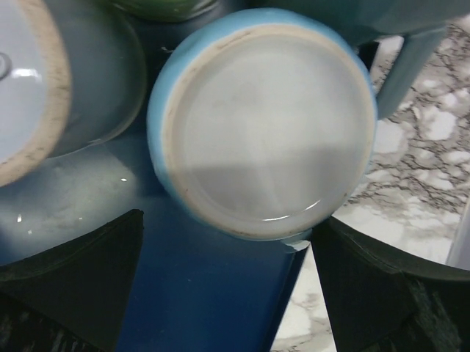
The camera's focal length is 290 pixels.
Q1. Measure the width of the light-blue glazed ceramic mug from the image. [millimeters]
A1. Just about 78 mm.

